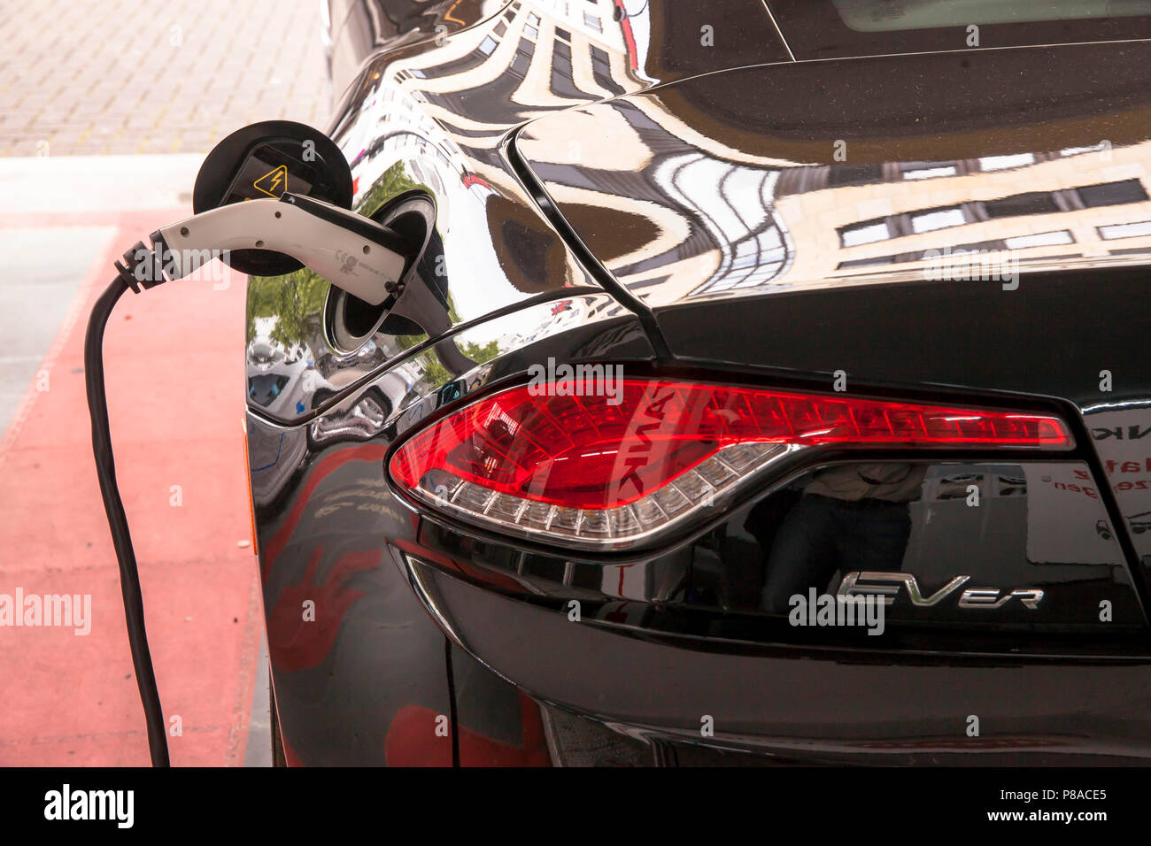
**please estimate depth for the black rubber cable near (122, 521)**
About 1566 millimetres from the camera.

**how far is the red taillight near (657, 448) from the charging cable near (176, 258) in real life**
~483 millimetres

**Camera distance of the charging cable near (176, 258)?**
That's 1367 millimetres.

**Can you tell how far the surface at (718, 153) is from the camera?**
1335 millimetres, roughly.

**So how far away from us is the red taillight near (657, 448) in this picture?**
Looks like 1179 millimetres.

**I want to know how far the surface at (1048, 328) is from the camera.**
Roughly 1162 millimetres from the viewpoint.

